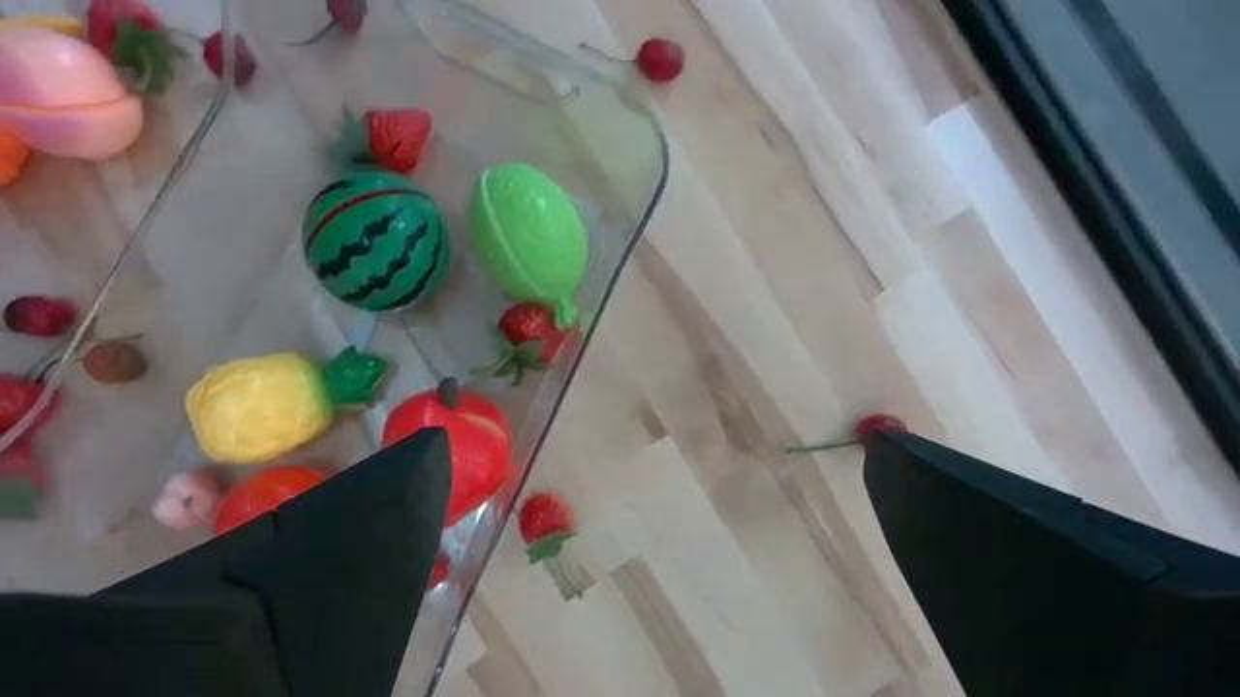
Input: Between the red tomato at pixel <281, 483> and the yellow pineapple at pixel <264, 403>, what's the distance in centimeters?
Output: Approximately 3.6 centimetres.
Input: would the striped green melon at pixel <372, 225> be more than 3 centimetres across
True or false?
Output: True.
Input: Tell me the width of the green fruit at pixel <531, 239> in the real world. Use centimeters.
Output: It's about 4.9 centimetres across.
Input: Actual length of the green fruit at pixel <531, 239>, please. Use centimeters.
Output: 7.9 centimetres.
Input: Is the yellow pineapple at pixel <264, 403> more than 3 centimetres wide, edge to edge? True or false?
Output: True.
